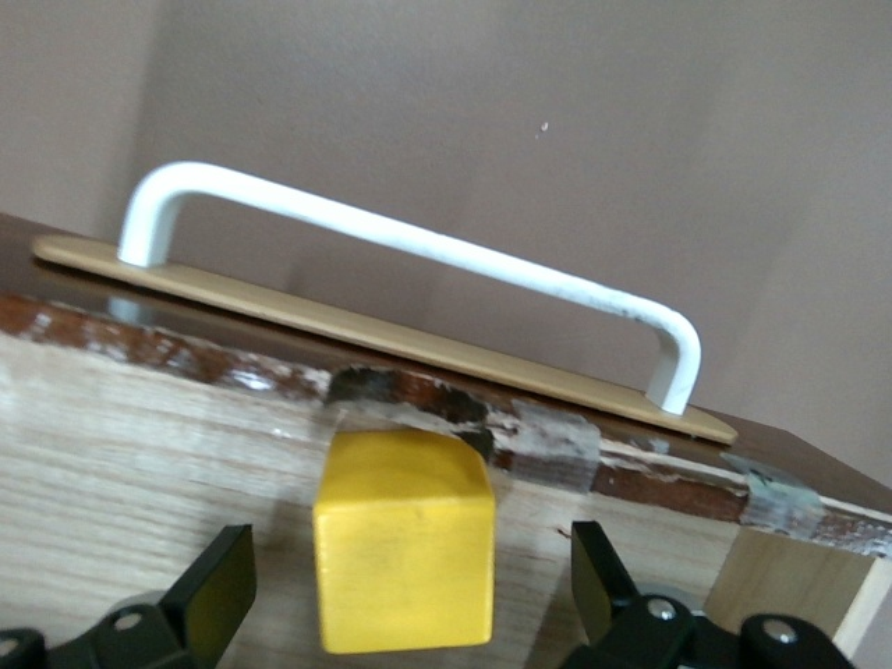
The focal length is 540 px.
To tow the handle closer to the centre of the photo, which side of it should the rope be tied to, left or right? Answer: right
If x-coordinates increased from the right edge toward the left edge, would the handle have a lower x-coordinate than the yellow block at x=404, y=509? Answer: no
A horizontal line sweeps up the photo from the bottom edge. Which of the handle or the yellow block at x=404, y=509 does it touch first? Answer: the yellow block
